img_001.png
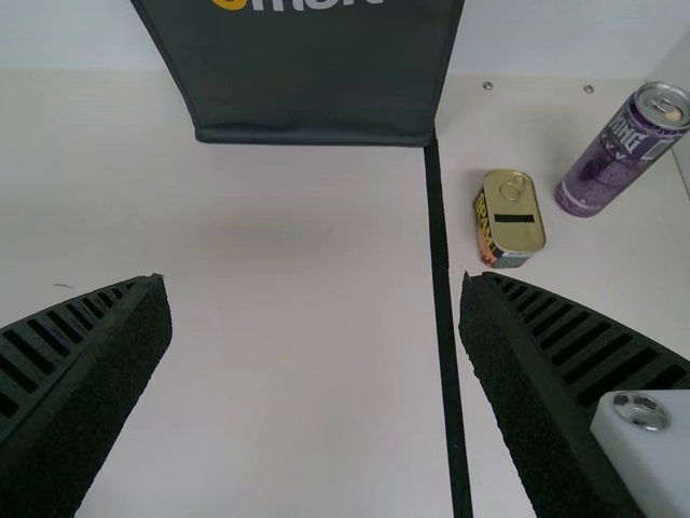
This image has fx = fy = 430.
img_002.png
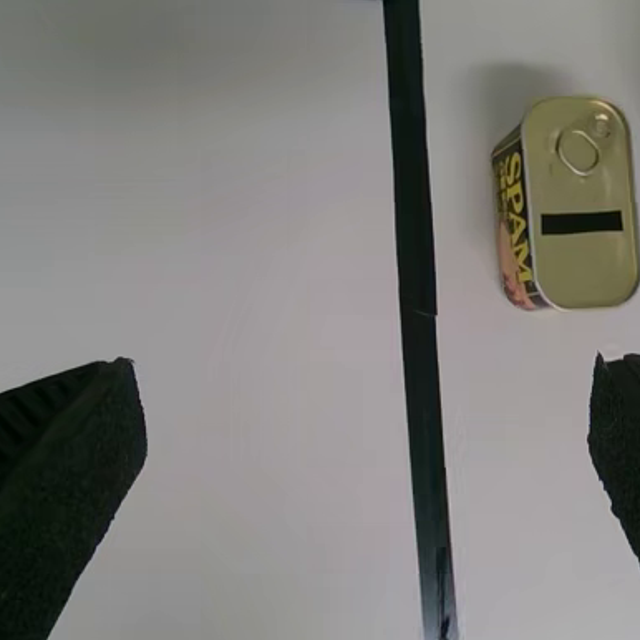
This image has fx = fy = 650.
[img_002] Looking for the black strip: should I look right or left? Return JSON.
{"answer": "right"}
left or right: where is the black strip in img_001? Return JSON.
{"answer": "right"}
